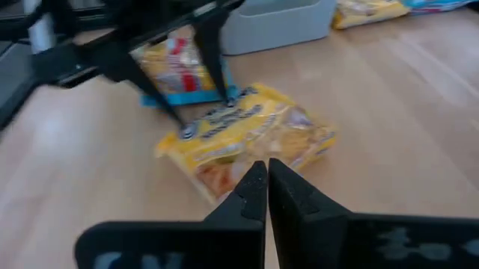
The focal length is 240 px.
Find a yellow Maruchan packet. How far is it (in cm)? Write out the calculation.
Pixel: (262, 129)
Opposite edges: (190, 177), (303, 109)
Span in the image = √((303 − 190)² + (177 − 109)²) = 132 px
Actual span ≈ 12.0 cm
Distance = focal length × actual span / span in the image = 240 × 12.0 / 132 = 21.8 cm
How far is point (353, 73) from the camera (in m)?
0.317
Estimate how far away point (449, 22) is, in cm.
39.1
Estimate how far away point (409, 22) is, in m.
0.400
